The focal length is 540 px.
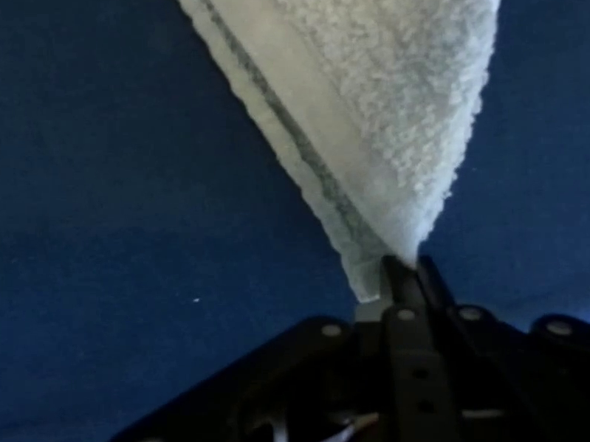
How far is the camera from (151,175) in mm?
171

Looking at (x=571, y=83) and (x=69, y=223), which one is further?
(x=69, y=223)

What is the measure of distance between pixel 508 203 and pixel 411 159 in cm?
3.9

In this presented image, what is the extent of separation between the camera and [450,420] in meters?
0.085

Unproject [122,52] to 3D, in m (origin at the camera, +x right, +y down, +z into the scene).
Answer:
(-0.049, -0.048, 0.157)

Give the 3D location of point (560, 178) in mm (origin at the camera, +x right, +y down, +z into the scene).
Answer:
(81, -13, 163)

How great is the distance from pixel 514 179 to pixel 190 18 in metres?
0.106

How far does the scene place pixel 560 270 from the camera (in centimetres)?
17.6

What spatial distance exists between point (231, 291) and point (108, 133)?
0.214ft

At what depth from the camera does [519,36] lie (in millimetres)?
147

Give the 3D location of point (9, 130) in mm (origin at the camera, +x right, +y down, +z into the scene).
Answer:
(-87, -28, 168)

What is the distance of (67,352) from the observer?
0.660 feet

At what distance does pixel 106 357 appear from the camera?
7.92 inches

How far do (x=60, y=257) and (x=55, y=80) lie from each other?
59 millimetres

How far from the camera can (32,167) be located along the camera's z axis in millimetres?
173

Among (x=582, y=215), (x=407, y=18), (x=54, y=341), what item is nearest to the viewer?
(x=407, y=18)

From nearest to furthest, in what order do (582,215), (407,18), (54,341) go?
(407,18), (582,215), (54,341)

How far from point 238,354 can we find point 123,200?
6.9 cm

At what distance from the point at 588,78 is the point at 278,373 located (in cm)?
12.0

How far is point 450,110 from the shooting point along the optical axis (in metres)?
0.148

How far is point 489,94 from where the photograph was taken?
0.154 m

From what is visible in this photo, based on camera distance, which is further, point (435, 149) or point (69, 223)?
point (69, 223)

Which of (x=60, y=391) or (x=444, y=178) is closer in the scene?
(x=444, y=178)
